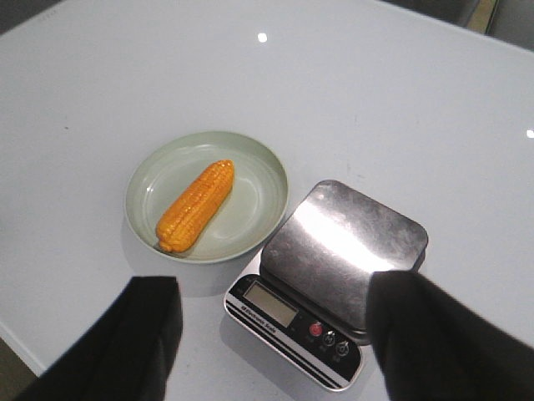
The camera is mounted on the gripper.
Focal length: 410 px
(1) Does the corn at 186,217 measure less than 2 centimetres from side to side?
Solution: No.
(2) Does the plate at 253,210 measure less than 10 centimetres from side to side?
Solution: No.
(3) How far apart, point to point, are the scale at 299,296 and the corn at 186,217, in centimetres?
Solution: 14.6 centimetres.
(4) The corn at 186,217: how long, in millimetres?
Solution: 133 millimetres.
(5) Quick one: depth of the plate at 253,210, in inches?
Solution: 19.5 inches.
